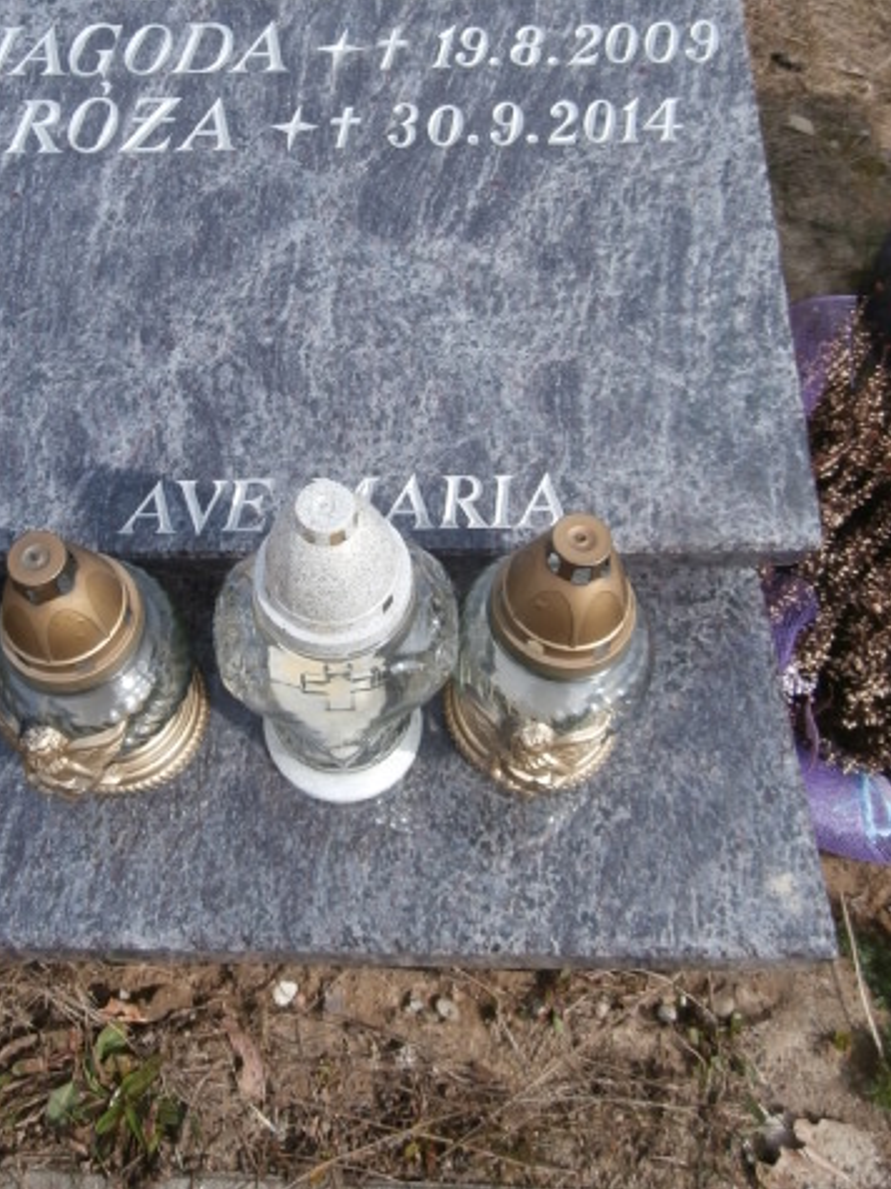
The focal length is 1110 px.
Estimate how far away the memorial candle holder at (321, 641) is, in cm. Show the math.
Endpoints: (221, 585), (418, 754)
Actual size: about 13.3 cm
Size in the image = sqrt((418 - 221)^2 + (754 - 585)^2) = 260 px
Depth = focal length * actual size / size in the image = 1110 * 13.3 / 260 = 56.8 cm
